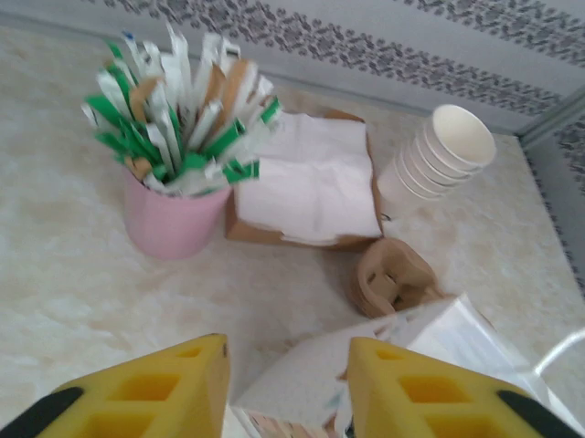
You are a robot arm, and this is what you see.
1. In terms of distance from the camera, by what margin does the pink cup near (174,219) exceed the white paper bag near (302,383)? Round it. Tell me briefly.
Estimated 7 cm.
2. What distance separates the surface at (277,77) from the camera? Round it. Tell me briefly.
Maybe 64 cm.
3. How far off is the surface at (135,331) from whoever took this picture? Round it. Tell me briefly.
39 cm.
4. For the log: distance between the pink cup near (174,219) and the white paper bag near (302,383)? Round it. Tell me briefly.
About 18 cm apart.
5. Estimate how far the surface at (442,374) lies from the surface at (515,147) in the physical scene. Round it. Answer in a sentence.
I'd say 90 cm.
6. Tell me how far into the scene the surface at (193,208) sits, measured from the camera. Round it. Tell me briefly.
Depth: 31 cm.
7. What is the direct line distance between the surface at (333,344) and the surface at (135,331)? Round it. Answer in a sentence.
The distance is about 22 cm.
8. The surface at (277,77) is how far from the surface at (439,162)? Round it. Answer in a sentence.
The distance is about 35 cm.
